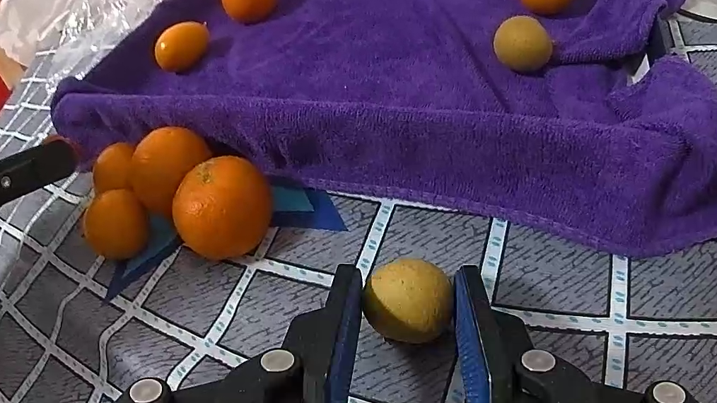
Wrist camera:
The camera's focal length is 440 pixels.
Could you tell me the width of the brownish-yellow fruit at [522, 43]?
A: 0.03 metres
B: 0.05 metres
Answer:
A
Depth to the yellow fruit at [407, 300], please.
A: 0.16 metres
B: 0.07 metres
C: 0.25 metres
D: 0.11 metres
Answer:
D
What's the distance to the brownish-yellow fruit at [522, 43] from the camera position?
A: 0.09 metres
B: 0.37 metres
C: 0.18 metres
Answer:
C
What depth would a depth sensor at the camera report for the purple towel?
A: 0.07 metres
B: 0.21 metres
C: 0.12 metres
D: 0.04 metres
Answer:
B
